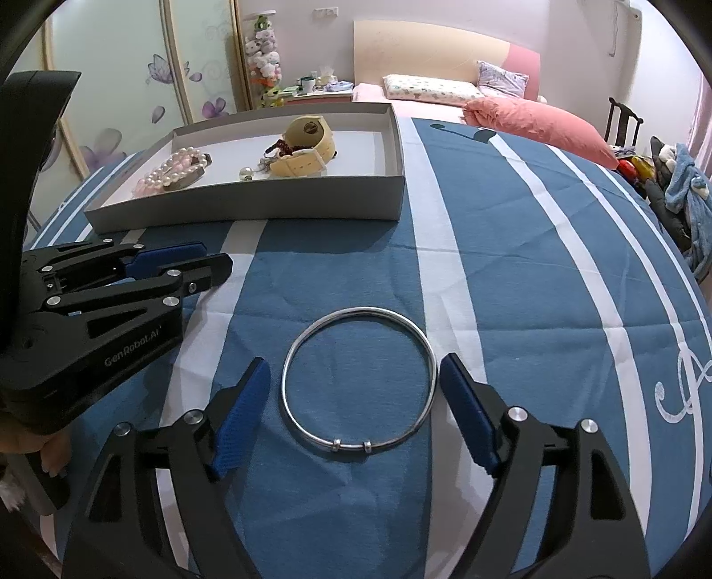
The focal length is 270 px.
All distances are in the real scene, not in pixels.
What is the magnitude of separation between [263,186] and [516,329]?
17.6 centimetres

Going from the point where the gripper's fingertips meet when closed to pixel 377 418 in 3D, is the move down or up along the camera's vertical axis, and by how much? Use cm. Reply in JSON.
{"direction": "down", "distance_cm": 1.8}

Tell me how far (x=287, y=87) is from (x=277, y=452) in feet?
7.457

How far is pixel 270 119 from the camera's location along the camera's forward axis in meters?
0.298

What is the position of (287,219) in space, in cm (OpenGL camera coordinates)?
(-4.9, 4.9, -18.8)

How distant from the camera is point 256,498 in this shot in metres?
0.084

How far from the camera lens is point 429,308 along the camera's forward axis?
141 mm

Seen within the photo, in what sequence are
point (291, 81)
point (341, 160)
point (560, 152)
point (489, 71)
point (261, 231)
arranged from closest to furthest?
1. point (261, 231)
2. point (341, 160)
3. point (560, 152)
4. point (489, 71)
5. point (291, 81)

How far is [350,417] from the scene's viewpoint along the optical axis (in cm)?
10.8

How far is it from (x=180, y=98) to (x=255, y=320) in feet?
5.416

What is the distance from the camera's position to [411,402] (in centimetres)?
11.1

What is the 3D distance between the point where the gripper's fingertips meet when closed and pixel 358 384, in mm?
13

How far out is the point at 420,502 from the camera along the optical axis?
0.084 meters

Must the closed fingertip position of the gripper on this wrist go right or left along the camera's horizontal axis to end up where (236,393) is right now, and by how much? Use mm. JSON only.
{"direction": "left", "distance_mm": 43}

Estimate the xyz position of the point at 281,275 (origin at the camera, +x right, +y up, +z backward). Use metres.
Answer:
(-0.044, 0.008, -0.157)

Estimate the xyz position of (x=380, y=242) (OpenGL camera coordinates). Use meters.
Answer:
(0.016, 0.030, -0.172)

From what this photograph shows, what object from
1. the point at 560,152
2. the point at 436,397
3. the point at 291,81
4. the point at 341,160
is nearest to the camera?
the point at 436,397

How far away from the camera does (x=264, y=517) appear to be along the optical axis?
7.9 cm

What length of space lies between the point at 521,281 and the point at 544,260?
0.119ft

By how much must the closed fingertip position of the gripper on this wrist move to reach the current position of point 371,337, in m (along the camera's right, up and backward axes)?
(0.007, 0.013, -0.003)

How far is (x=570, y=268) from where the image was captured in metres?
0.158

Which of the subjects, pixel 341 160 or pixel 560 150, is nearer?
pixel 341 160

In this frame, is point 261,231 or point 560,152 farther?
point 560,152

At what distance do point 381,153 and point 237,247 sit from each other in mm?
170

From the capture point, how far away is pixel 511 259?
0.163 meters

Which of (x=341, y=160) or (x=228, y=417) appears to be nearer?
(x=228, y=417)

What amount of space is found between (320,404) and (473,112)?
149.0cm
